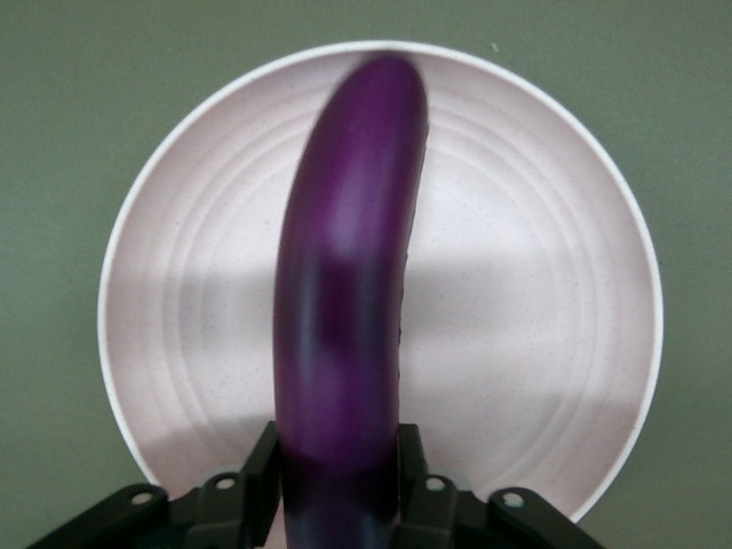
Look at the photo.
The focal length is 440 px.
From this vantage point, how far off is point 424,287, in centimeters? 16.9cm
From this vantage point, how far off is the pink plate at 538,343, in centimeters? 16.9cm
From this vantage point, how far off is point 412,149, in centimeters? 13.7cm
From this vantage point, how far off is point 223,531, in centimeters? 9.0cm
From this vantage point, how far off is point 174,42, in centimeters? 17.0cm
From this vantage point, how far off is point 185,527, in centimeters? 10.5cm
